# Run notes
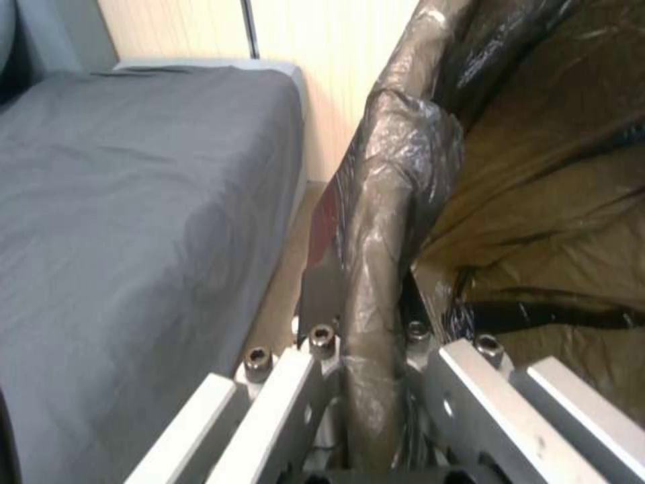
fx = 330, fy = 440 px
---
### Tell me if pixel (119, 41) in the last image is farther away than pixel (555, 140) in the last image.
yes

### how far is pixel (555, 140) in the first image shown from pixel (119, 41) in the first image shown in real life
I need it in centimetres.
108.6 cm

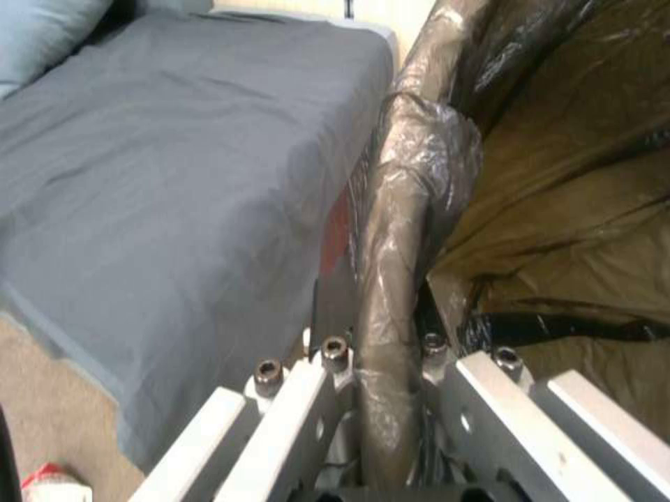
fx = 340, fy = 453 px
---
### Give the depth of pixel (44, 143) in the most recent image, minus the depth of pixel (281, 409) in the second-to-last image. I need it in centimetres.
44.1 cm

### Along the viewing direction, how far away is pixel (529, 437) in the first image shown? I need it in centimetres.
6.8 cm

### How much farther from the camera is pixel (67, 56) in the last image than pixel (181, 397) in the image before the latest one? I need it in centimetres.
36.6 cm

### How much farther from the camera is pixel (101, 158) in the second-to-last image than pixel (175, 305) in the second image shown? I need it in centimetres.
23.7 cm

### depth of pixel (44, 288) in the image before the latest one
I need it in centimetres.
38.4 cm

